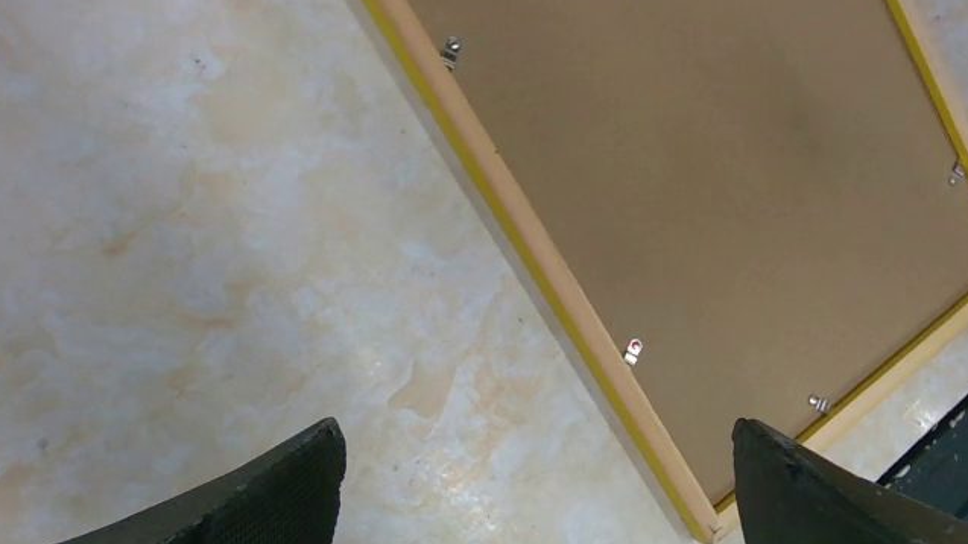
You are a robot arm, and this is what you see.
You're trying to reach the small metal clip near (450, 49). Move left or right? I'd say left.
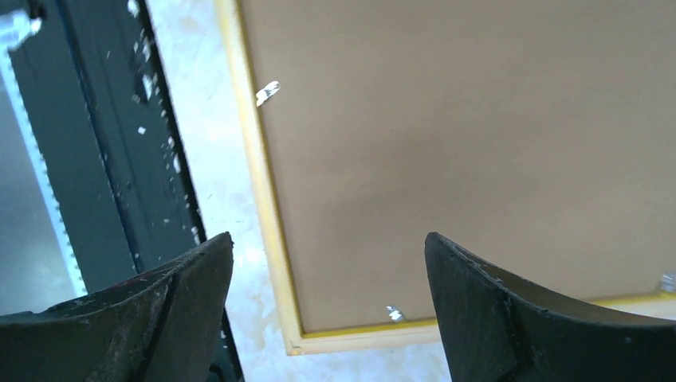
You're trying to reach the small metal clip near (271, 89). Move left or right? I'd say left.
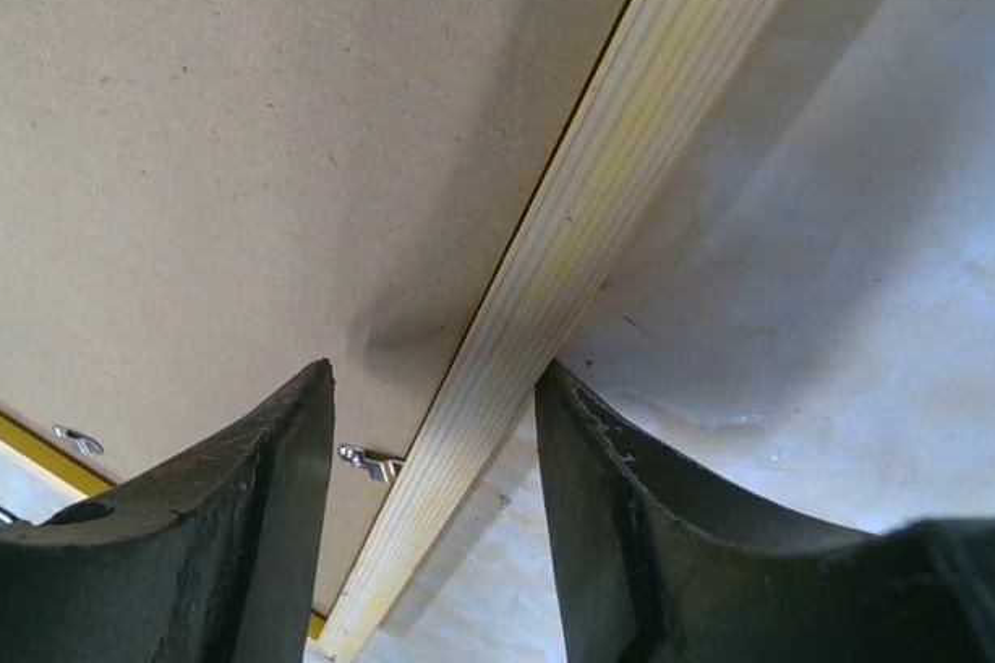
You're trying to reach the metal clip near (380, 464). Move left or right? I'd say left.
